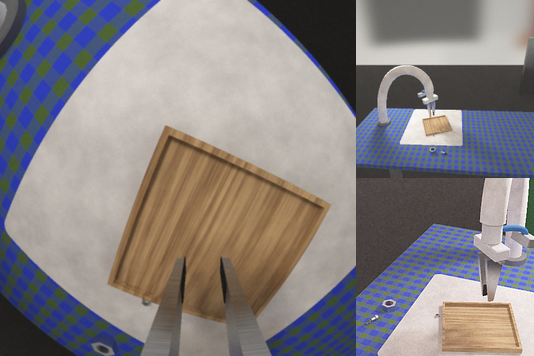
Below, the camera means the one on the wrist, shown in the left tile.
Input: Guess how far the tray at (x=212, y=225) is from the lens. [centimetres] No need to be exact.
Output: It's 20 centimetres away.
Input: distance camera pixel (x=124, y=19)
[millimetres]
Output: It's 170 millimetres away.
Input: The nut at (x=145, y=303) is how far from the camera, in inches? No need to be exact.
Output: About 9 inches from the camera.
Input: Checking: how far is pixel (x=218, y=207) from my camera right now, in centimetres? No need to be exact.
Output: Roughly 20 centimetres.
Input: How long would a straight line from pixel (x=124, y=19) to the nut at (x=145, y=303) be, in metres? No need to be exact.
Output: It comes to 0.30 metres.
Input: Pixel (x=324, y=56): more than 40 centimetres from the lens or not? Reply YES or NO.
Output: YES
